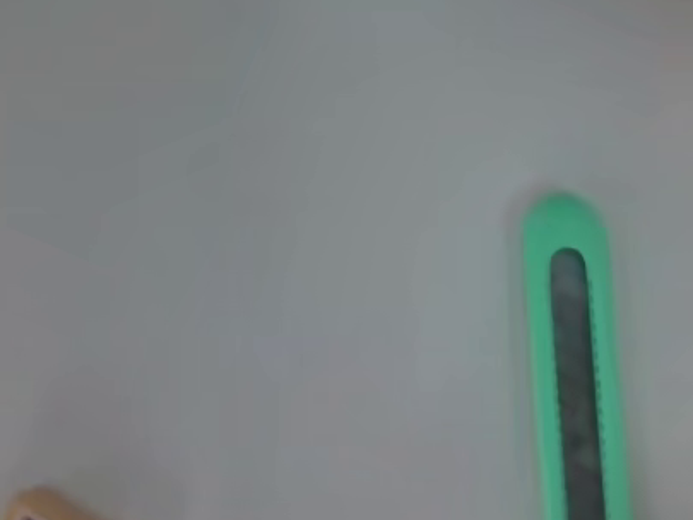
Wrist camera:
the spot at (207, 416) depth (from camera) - 8.0 inches.
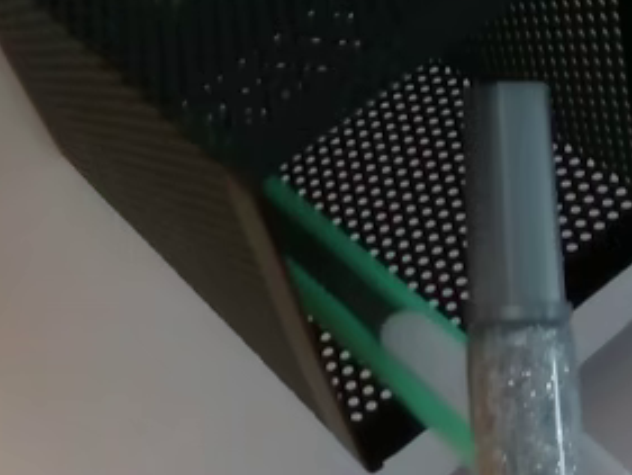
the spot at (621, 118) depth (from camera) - 9.1 inches.
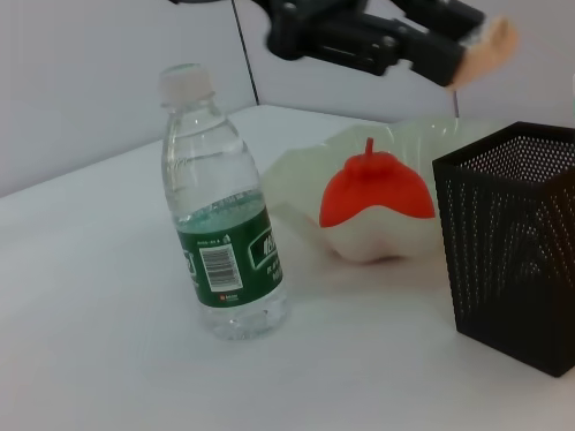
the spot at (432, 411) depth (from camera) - 14.1 inches.
